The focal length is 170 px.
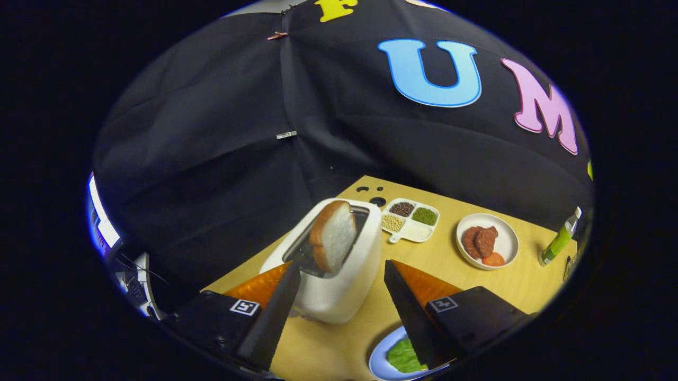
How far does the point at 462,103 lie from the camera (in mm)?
354

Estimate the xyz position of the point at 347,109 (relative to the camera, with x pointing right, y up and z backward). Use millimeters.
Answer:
(13, 414, -629)

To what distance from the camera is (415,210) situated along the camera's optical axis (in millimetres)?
465

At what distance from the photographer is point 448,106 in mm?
389

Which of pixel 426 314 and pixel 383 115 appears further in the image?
pixel 383 115

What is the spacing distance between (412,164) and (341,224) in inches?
19.64

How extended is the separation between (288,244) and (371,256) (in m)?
0.115

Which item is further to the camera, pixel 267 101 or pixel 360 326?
pixel 267 101

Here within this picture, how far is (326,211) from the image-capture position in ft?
0.684

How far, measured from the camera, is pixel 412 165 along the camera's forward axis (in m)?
0.607

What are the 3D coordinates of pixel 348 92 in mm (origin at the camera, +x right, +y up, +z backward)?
(17, 480, -571)

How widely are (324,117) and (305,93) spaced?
17.6 centimetres

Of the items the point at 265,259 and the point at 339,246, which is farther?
the point at 265,259

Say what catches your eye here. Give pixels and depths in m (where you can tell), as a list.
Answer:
- white plate (508, 241)
- pale blue plate (377, 361)
- green bottle (559, 241)
- leafy greens (404, 356)
- white toaster (339, 297): 0.156 m

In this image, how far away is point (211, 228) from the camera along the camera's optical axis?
58.5 centimetres

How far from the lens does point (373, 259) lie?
0.252m

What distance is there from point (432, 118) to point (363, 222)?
0.461 meters

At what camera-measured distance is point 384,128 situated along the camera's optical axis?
58.7 cm
